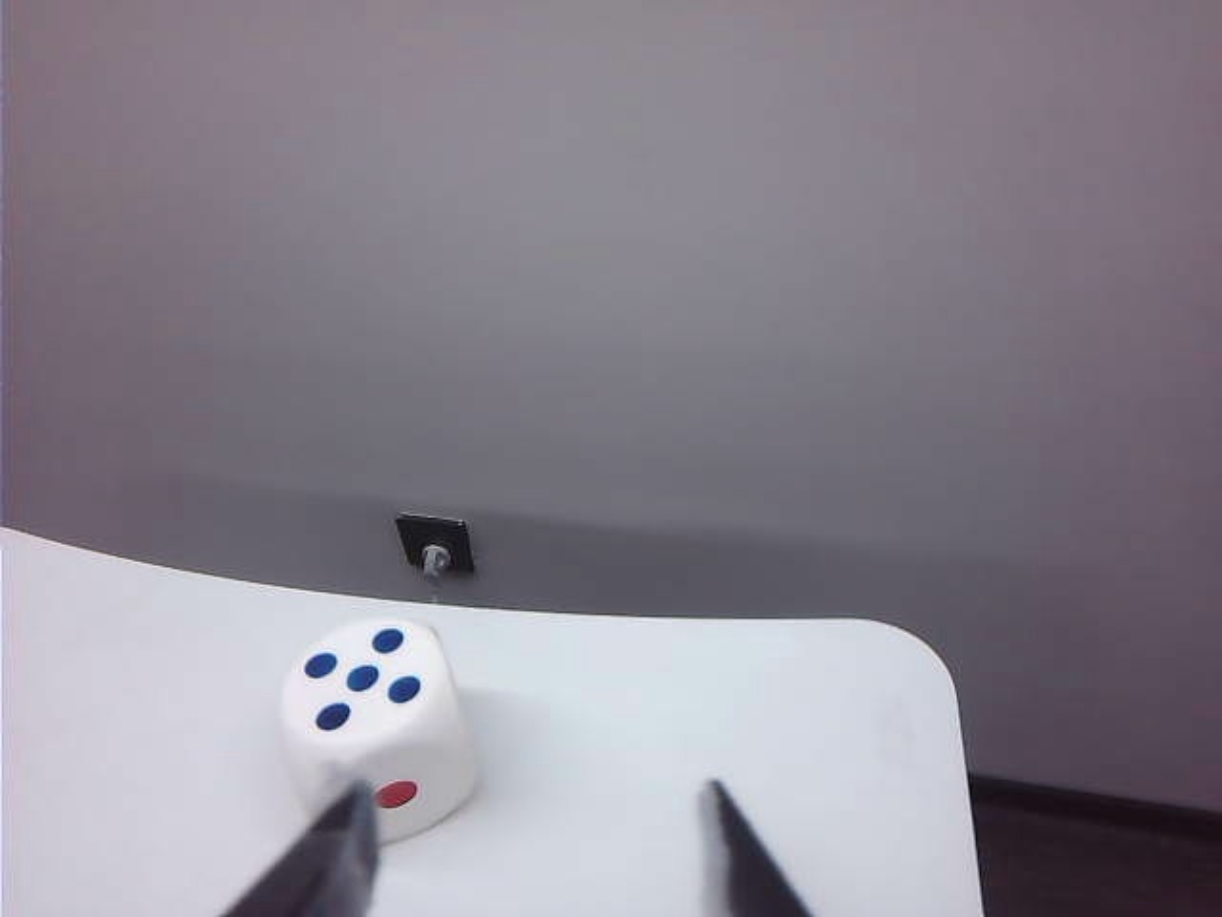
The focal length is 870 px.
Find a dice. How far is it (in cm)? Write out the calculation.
Location: (371, 711)
Opposite edges: (342, 629), (405, 835)
Size in pixels = sqrt((405 - 342)^2 + (835 - 629)^2) = 215 px
True size ≈ 11.0 cm
Depth = focal length * true size / size in pixels = 870 * 11.0 / 215 = 44.5 cm
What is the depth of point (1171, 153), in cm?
61.5
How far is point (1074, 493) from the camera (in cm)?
81.9
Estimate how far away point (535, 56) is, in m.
0.668
